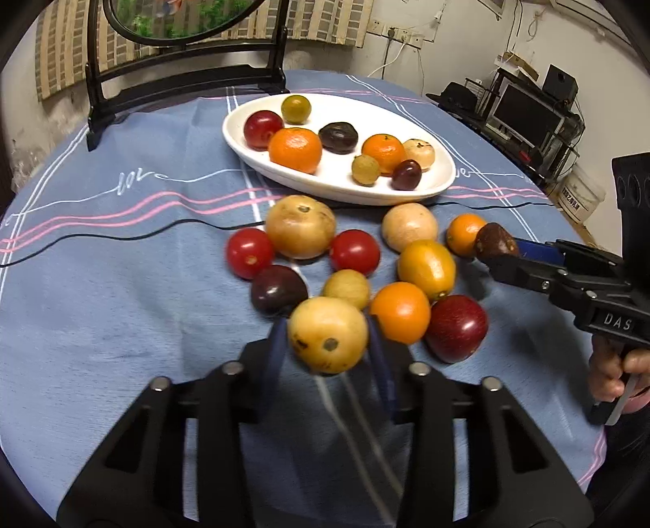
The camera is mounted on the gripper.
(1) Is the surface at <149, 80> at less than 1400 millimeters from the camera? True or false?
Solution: true
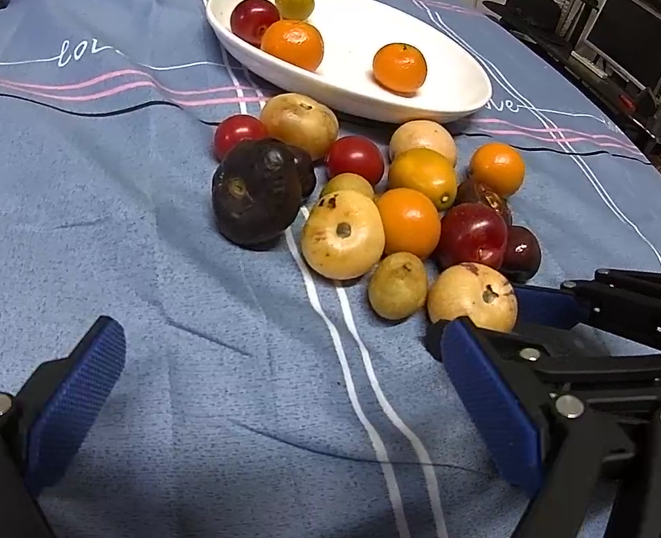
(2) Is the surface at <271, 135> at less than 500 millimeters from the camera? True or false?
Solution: true
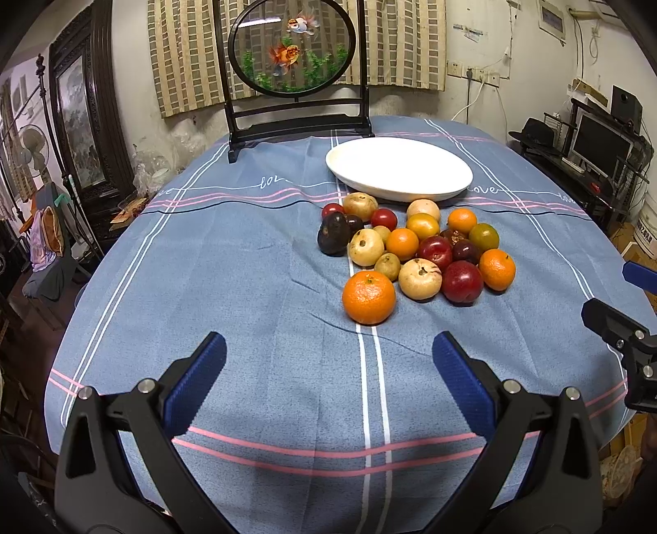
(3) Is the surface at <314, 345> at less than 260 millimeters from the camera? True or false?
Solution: true
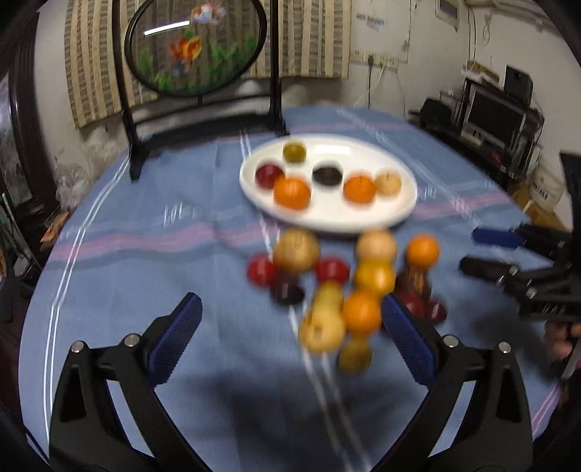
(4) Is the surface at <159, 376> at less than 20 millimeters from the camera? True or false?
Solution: false
